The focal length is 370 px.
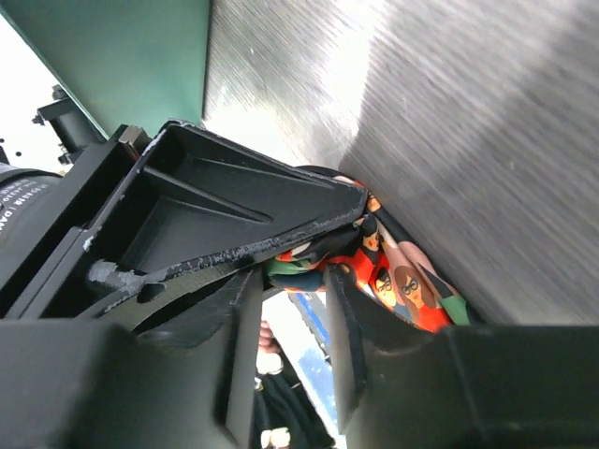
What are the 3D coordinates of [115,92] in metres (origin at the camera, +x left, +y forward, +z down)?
(0.110, 0.216, -0.078)

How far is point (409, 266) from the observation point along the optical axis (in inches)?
4.88

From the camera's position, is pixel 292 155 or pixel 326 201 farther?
pixel 292 155

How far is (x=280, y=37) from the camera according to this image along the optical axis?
144mm

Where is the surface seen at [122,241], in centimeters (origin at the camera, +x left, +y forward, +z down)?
(6.1, 12.4, 0.6)

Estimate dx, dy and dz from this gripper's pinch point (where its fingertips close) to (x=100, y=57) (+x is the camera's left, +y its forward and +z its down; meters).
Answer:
(0.096, 0.030, -0.100)

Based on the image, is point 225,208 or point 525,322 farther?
point 225,208

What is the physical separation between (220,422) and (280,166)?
94 millimetres

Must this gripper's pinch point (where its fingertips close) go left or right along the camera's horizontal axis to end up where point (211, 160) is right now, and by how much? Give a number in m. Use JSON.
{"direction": "left", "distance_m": 0.034}

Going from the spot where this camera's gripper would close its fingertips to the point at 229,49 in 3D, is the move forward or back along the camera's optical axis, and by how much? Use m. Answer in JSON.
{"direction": "forward", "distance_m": 0.053}

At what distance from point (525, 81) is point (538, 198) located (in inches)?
0.95

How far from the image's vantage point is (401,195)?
0.120 meters

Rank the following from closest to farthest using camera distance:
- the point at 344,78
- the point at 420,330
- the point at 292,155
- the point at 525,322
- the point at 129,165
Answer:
the point at 420,330 → the point at 525,322 → the point at 344,78 → the point at 129,165 → the point at 292,155

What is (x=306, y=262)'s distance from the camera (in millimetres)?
136

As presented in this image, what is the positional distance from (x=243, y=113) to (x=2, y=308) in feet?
0.555

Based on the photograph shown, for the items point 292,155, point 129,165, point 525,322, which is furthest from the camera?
point 292,155

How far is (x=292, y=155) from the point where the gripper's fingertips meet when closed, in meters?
0.070

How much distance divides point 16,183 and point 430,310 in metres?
0.159

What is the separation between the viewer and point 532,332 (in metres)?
0.035

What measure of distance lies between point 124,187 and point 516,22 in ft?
0.382

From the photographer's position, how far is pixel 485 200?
3.52 inches

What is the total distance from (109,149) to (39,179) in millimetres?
35

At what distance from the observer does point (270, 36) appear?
5.89 inches

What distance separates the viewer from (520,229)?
0.275ft

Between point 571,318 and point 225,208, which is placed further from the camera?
point 225,208

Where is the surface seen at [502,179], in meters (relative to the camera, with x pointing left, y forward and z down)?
(-0.045, 0.082, -0.010)

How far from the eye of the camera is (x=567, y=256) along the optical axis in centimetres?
7.6
